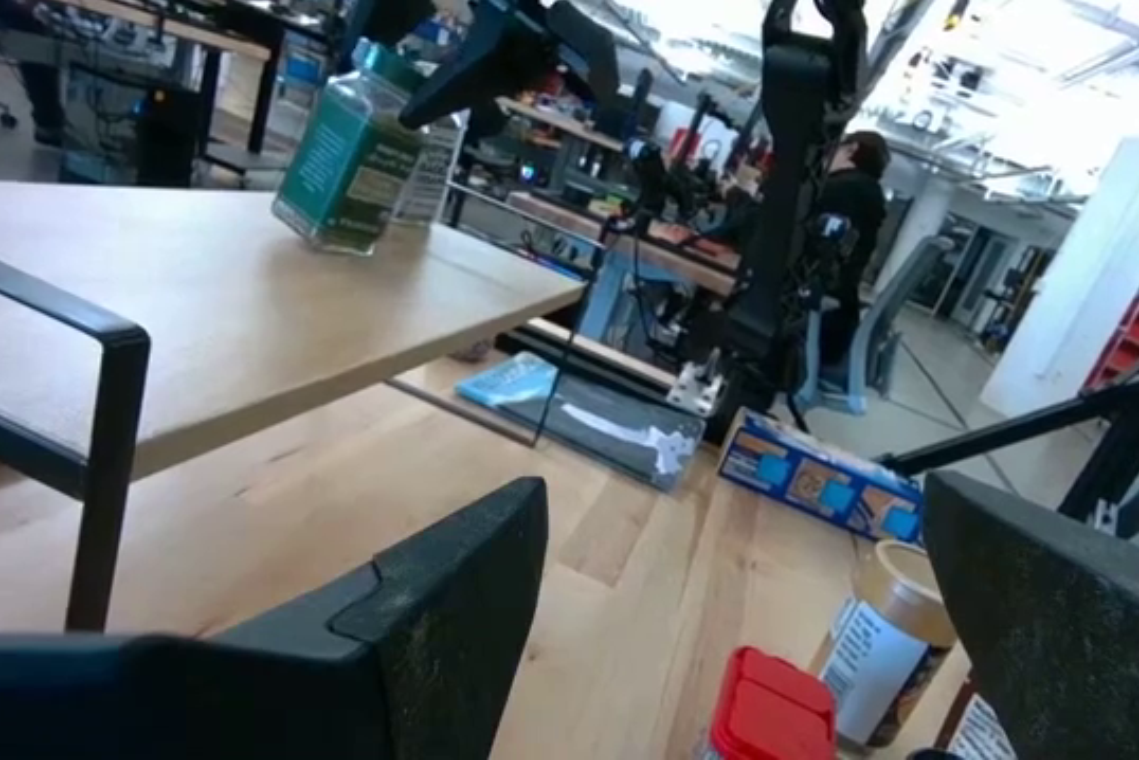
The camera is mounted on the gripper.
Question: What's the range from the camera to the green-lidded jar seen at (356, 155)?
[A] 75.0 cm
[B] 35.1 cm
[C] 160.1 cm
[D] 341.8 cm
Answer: [B]

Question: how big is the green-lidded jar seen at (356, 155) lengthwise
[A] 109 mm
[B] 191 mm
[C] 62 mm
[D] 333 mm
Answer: [A]

